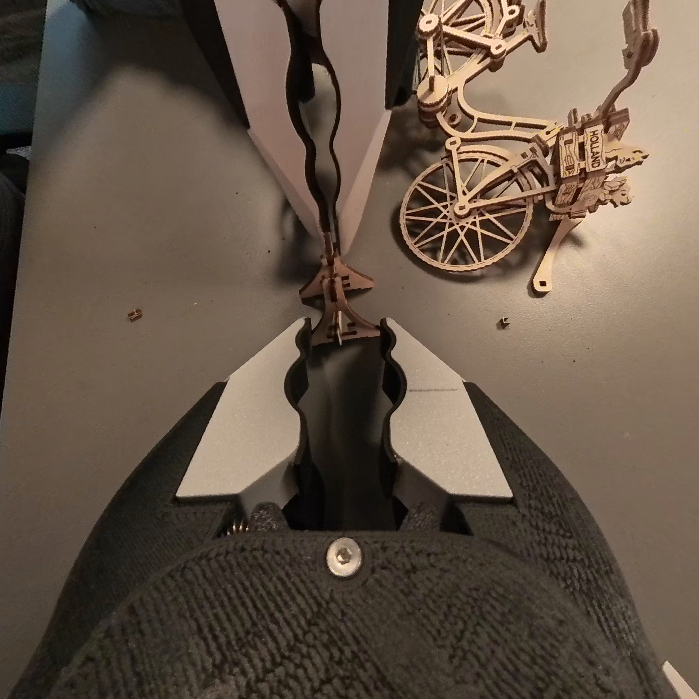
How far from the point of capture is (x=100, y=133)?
212mm

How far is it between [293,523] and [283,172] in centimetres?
15.7

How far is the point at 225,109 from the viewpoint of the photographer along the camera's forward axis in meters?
0.212

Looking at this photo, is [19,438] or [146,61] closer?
[19,438]

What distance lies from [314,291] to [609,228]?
164 mm

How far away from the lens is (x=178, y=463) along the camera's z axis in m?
0.070

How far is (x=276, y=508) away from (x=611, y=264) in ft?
0.645

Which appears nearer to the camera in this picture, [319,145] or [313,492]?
[313,492]

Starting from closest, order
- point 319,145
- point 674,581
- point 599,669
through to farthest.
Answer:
point 599,669 < point 674,581 < point 319,145

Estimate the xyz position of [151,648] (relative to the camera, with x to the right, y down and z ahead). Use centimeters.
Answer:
(-2.7, 4.1, 4.1)

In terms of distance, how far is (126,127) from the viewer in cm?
21.2

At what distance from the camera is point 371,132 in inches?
4.93

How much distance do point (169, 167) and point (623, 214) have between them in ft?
0.907

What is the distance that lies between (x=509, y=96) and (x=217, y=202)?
203 mm

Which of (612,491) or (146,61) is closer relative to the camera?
(612,491)

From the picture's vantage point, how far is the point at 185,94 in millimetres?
219

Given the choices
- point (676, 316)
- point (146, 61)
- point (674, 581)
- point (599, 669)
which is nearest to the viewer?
point (599, 669)

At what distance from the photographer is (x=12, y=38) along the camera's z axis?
1458 millimetres

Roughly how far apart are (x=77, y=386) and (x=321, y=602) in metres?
0.178

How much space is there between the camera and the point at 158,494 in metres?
0.063

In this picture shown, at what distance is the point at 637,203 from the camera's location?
6.65 inches

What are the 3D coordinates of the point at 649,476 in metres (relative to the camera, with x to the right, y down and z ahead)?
(0.126, 0.054, 0.128)

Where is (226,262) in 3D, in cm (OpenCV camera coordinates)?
(-7.2, -5.0, 17.4)
